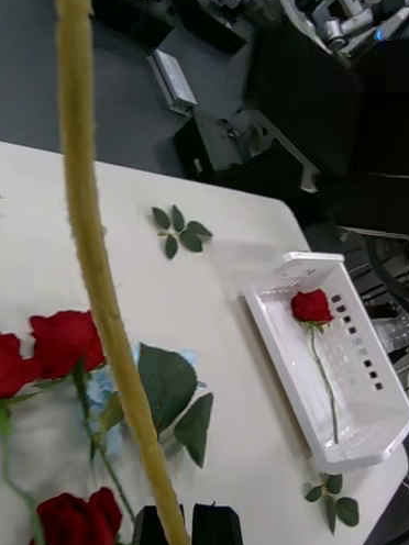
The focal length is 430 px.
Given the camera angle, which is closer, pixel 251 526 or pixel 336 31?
pixel 251 526

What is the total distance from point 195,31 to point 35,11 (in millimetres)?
1662

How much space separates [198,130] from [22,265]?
6.641 ft

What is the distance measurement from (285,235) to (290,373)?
0.44 m

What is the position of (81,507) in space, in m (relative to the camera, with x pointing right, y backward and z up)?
(-0.105, -0.352, -0.202)

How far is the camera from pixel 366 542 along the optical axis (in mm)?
1980

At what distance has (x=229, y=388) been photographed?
64.8 centimetres

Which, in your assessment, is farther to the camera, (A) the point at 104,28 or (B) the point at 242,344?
(A) the point at 104,28

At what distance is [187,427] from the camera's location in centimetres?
48.3

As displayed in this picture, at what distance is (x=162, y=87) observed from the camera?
2.65m

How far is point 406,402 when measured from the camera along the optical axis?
844mm

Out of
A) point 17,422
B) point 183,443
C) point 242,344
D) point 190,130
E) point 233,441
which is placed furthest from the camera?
point 190,130

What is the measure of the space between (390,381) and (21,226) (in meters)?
0.74

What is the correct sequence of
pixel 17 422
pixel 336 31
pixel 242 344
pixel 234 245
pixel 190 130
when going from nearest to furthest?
pixel 17 422
pixel 242 344
pixel 234 245
pixel 336 31
pixel 190 130

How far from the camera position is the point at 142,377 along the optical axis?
1.481ft

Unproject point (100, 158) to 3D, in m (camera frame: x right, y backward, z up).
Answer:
(-0.459, -1.925, 0.500)

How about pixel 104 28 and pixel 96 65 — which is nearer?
pixel 96 65

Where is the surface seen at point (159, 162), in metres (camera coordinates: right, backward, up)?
(-0.231, -2.269, 0.569)

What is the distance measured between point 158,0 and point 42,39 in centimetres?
102.3

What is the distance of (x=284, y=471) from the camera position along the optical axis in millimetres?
648

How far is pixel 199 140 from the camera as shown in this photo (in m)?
2.35

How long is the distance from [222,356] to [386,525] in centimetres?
209.9

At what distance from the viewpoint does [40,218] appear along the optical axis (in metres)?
0.54
